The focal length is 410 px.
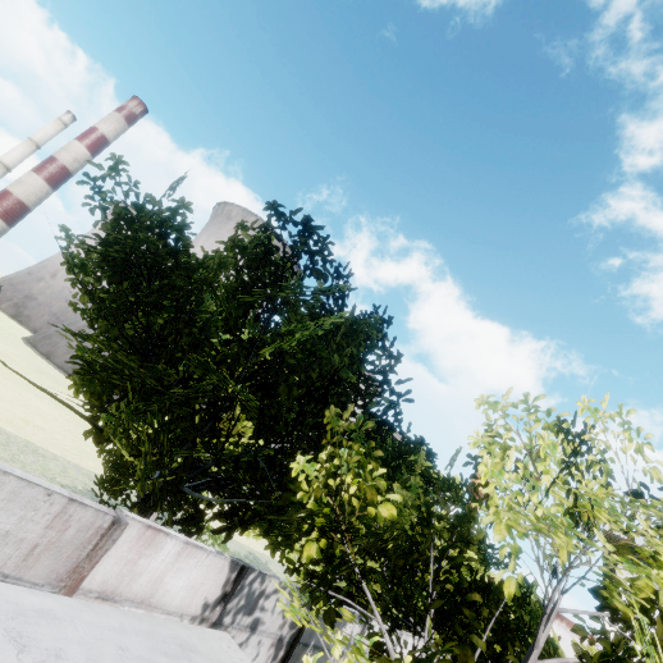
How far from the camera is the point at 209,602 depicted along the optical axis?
271 inches

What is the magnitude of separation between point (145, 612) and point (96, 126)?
71.0 meters

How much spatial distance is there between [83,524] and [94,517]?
11 cm

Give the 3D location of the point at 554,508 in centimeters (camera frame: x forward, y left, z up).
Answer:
(485, -257, -203)

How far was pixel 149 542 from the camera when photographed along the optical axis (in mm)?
5782

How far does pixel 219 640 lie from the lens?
182 inches

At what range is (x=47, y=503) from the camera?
14.9ft

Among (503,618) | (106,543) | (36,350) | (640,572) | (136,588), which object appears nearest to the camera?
(640,572)

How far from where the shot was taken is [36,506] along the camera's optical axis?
447 centimetres

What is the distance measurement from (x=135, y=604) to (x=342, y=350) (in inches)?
224

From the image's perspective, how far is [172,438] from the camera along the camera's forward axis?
8.20m

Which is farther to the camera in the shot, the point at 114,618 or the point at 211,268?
the point at 211,268

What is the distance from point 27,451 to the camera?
19082mm

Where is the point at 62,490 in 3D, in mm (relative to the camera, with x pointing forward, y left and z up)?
(4694, 3047, -1779)

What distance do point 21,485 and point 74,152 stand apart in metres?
68.4

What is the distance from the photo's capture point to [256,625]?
7.92 m

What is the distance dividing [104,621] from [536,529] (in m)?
4.20

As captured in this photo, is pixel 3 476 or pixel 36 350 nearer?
pixel 3 476

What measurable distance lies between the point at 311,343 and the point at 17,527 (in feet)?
16.5

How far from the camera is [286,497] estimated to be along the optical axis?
6351mm

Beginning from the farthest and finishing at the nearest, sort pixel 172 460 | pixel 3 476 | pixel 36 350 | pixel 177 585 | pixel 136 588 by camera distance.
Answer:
pixel 36 350
pixel 172 460
pixel 177 585
pixel 136 588
pixel 3 476

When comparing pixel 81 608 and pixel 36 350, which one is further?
pixel 36 350

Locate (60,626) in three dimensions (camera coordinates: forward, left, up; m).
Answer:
(3.06, 1.96, -2.12)
